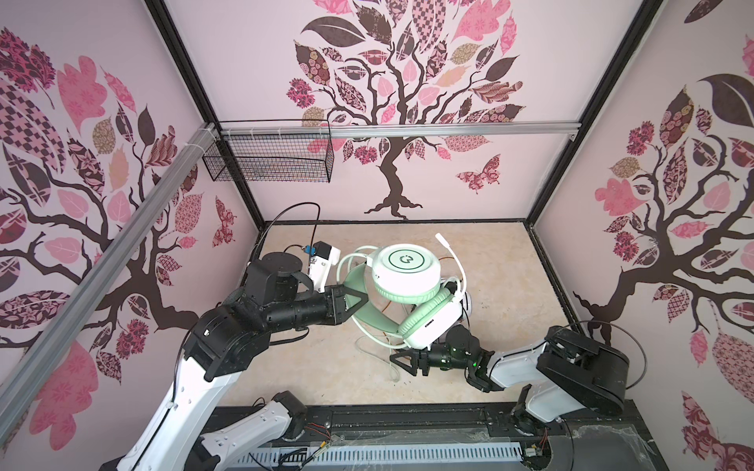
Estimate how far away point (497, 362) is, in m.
0.627
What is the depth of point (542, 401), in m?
0.590
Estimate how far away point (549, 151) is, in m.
1.049
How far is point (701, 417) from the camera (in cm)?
62.1
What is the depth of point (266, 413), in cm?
60.1
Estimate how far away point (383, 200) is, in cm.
120.3
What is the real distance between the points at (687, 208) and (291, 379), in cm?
108.0
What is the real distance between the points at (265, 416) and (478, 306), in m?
0.709
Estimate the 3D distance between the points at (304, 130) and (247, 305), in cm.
70.3
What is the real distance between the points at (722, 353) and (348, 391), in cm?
84.7
